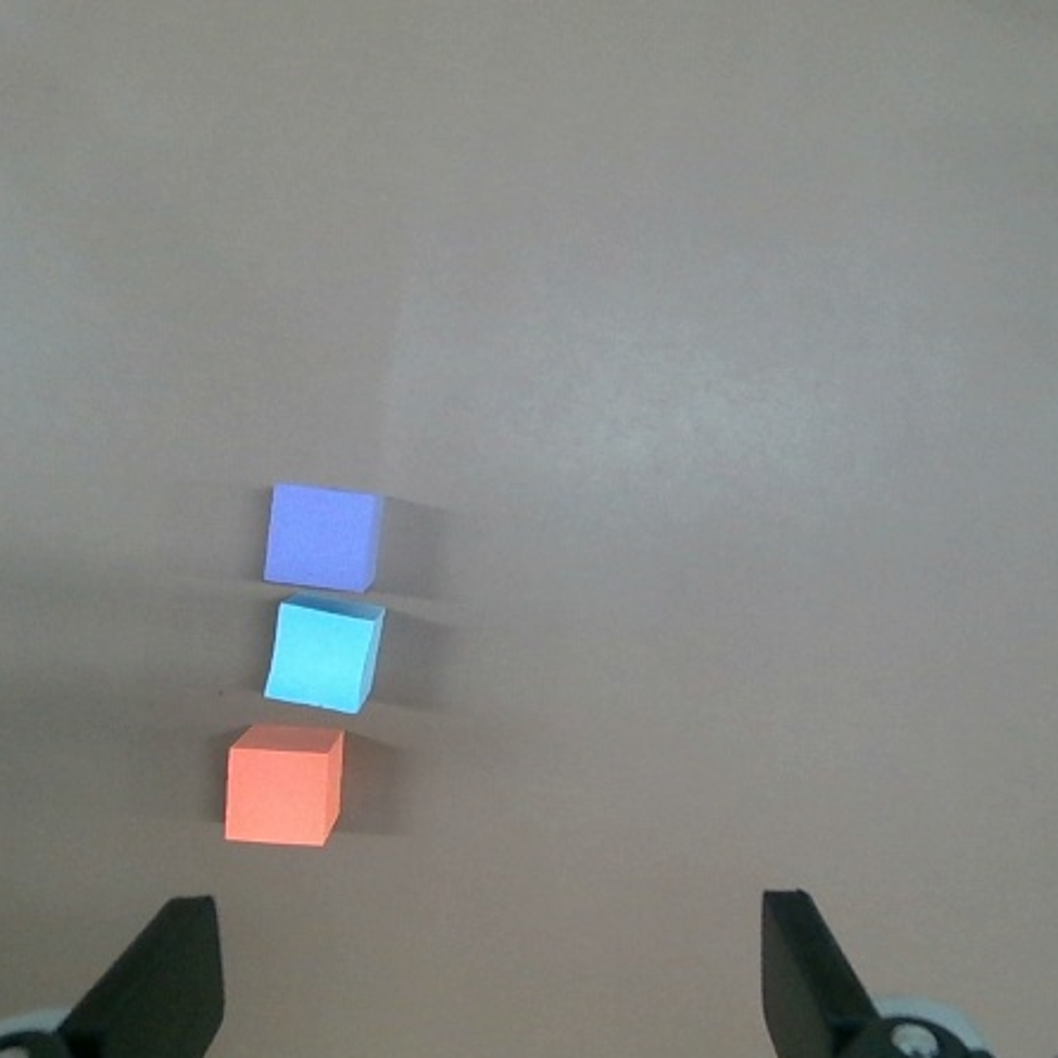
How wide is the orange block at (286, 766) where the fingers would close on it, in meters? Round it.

0.07 meters

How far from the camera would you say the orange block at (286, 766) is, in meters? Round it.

0.58 meters

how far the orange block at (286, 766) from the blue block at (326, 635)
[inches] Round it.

3 inches

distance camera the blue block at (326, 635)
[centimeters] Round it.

57 centimeters

